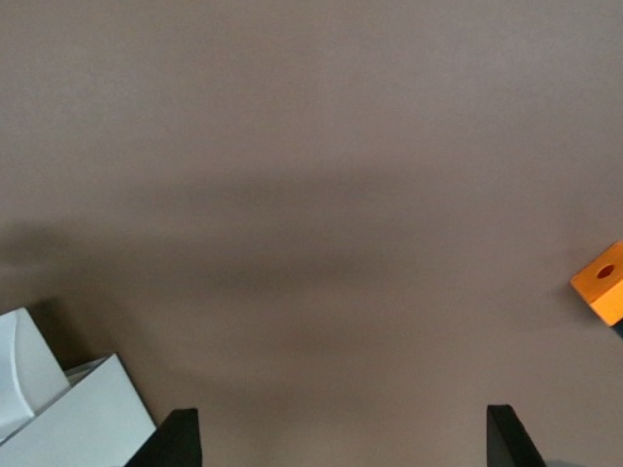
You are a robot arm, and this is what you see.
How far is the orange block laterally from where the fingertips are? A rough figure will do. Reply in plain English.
Lining my fingers up with the orange block takes a sideways move of 26 centimetres right.
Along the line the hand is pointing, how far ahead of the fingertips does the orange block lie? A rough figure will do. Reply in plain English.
Only counting the approach direction, the orange block is forward of the fingertip plane by 33 centimetres.
